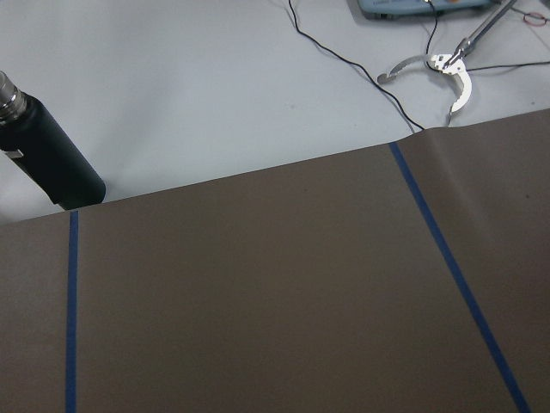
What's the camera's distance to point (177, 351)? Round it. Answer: Approx. 39 cm
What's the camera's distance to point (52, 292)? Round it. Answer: Approx. 43 cm
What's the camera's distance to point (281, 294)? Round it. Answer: Approx. 42 cm
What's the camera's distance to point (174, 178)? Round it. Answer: Approx. 62 cm
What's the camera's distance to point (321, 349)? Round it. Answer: Approx. 39 cm
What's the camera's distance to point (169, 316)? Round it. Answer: Approx. 41 cm
